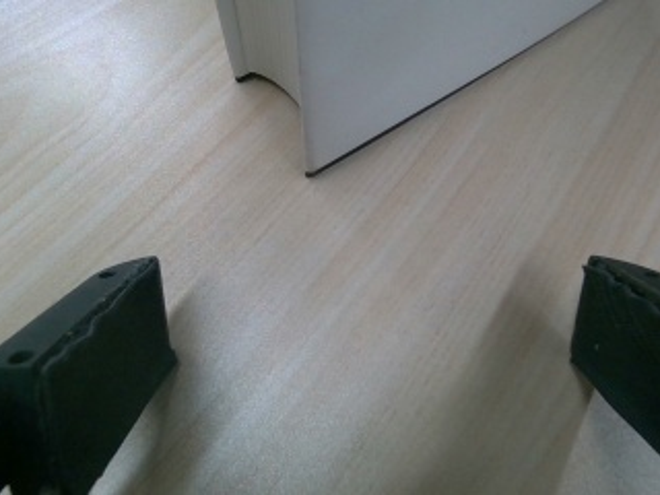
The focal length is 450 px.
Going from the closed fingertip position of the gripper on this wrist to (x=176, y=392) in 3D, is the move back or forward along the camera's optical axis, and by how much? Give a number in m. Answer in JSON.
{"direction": "back", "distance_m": 0.017}

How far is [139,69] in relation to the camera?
0.14 metres

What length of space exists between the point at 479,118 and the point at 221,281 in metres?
0.09

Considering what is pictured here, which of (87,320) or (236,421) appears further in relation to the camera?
(236,421)

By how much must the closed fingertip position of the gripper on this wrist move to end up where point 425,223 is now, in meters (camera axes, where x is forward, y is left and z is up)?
(0.003, -0.016, 0.014)

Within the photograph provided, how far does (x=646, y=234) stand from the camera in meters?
0.12

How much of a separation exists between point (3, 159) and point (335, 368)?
0.358ft

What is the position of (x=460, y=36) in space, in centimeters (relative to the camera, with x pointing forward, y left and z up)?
(11.0, -3.2, 5.2)

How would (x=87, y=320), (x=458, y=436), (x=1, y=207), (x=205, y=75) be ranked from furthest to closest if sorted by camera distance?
(x=205, y=75), (x=1, y=207), (x=458, y=436), (x=87, y=320)

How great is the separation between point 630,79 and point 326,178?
4.06 inches

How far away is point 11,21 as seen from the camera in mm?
150

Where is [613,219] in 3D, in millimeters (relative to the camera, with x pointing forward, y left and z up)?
(117, -74, 7)

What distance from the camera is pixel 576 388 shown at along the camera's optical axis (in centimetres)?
9.7

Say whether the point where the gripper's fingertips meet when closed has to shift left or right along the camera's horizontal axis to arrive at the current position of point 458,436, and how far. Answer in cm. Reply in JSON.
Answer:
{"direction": "right", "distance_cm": 1.8}

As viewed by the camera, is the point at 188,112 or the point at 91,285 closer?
the point at 91,285

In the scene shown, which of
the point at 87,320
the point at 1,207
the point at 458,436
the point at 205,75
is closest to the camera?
the point at 87,320

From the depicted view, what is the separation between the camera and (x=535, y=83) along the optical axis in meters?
0.14

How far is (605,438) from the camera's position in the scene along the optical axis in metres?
0.09

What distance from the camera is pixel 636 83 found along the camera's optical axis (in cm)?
14.0

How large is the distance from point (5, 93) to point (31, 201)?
44 millimetres

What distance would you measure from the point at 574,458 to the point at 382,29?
0.316 feet

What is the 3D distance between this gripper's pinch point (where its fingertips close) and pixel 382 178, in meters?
0.03

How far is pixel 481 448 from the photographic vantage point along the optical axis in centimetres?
9.2

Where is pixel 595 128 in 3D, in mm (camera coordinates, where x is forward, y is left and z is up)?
(131, -78, 35)

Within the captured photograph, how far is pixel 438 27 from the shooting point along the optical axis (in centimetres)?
10.2

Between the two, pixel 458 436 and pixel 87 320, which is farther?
pixel 458 436
